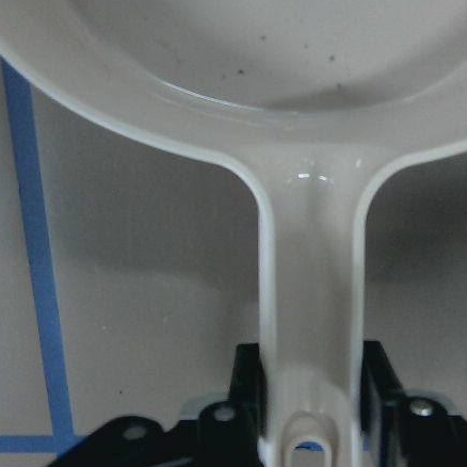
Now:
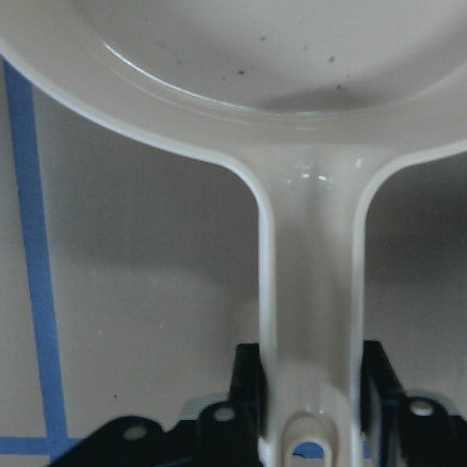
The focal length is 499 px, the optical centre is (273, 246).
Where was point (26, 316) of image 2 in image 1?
[29, 313]
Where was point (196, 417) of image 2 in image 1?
on the gripper
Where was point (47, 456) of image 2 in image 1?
[54, 454]
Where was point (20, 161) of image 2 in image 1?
[20, 157]
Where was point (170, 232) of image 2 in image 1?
[171, 225]
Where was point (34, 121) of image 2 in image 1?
[33, 116]
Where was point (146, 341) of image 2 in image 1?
[150, 336]
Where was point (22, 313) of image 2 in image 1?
[26, 311]
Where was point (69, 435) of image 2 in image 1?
[76, 432]
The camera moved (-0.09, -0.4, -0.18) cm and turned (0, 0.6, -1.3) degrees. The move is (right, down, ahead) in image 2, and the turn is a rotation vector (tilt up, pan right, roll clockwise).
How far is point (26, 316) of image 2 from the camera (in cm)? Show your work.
Match in image 1: (29, 313)
Lens distortion: small
Corrected for the turn = (29, 313) rotated by (0, -0.6, 1.3) degrees = (21, 308)
Parallax in y = 308 - 316 = -8 px, too small to triangulate
Depth by eye ~ 21.8 cm
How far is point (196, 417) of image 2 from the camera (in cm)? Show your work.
Match in image 1: it moves with the camera, so can't triangulate
Depth by eye ~ 11.0 cm
